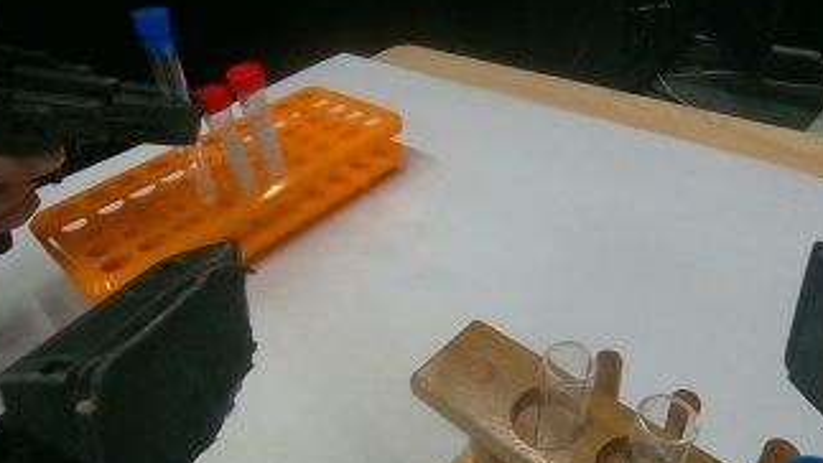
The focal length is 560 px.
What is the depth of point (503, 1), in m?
1.66
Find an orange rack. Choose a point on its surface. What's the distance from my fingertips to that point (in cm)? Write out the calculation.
Where the fingertips would meet: at (504, 263), depth ≈ 11.2 cm
Orange rack: at (136, 220), depth ≈ 35.8 cm
Forward = object depth - fingertip depth = 35.8 - 11.2 = 24.6 cm
Right of the fingertips ≈ -21.9 cm
Down from the fingertips ≈ -1.3 cm
Straight-line distance = √(forward² + right² + down²) = √(24.6² + (-21.9)² + (-1.3)²) = 33.0 cm
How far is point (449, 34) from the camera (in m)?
1.83
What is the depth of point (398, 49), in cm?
74.5
